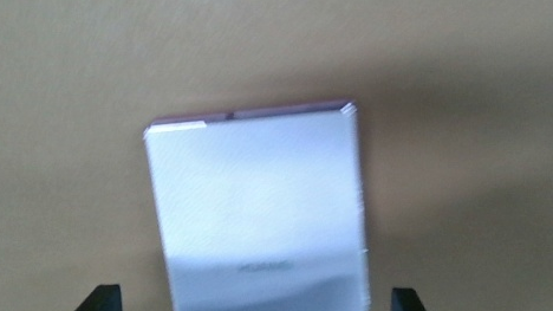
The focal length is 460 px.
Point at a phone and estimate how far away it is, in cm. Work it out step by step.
Pixel: (258, 187)
Edges: (160, 230), (362, 210)
Size in pixels = sqrt((362 - 160)**2 + (230 - 210)**2) = 203 px
Actual size ~ 7.5 cm
Distance from the camera = focal length * actual size / size in pixels = 460 * 7.5 / 203 = 17.0 cm
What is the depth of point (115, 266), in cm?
19.2
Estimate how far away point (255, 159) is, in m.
0.16
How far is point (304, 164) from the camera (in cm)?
16.2
